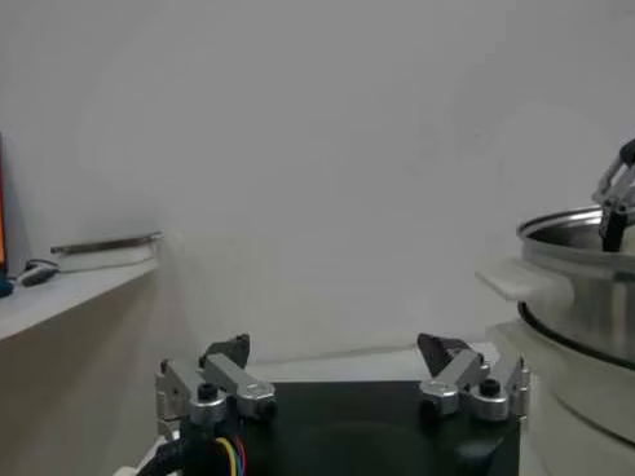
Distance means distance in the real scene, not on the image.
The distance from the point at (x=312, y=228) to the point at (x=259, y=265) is 108 mm.
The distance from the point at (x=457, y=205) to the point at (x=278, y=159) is 285 mm.
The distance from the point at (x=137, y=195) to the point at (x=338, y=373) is 431 mm.
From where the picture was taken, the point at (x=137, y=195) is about 697 mm away.
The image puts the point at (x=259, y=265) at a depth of 696 mm.
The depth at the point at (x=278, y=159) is 668 mm.
